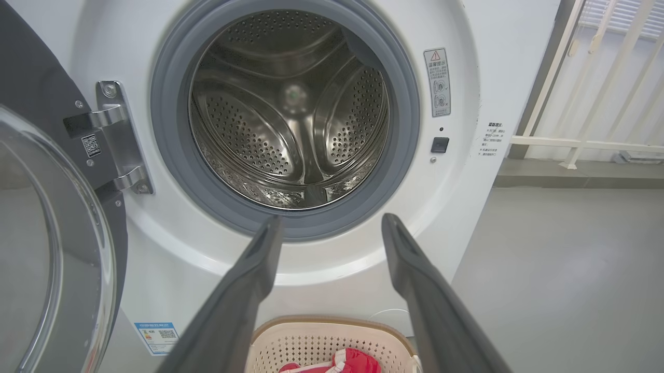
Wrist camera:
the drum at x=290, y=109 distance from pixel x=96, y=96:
418 mm
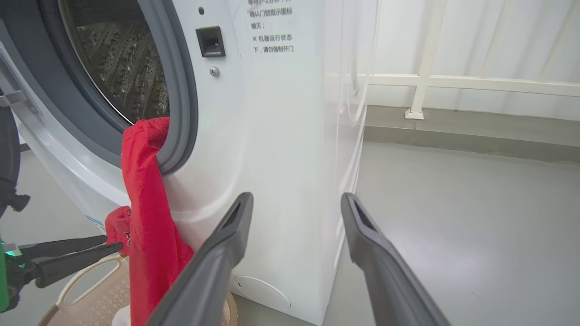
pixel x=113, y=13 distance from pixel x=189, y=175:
435 mm
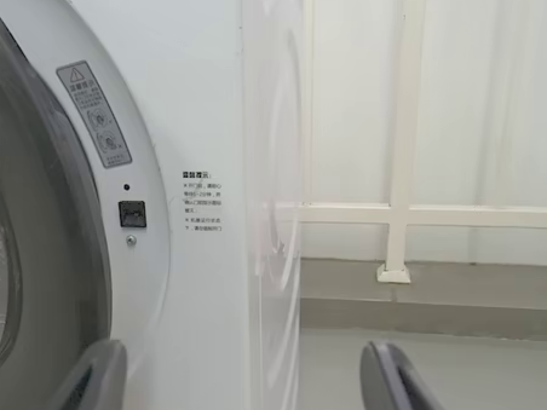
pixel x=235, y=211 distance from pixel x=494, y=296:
973 mm
